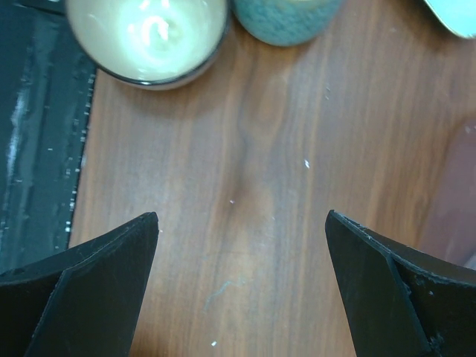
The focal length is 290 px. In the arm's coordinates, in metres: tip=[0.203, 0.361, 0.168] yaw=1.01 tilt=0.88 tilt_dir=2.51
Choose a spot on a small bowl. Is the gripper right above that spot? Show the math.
Small bowl: at (156, 44)
Going straight down, the gripper lands at: (229, 200)
Error right in the image ~ -0.072 m
Error up in the image ~ 0.153 m
Image right, in the arm's axes = (cos(yaw), sin(yaw)) = (cos(1.01), sin(1.01)) = (0.532, 0.847)
Image up, in the arm's axes = (-sin(yaw), cos(yaw)) = (-0.847, 0.532)
Move = error right * image right + error up * image up = -0.072 * (0.532, 0.847) + 0.153 * (-0.847, 0.532) = (-0.168, 0.020) m
Goal = tip + move = (0.203, 0.361) + (-0.168, 0.020) = (0.035, 0.381) m
Length of the move = sqrt((-0.168)**2 + 0.020**2) = 0.169 m
Lined up (within 0.02 m)? 0.169 >= 0.02, so no
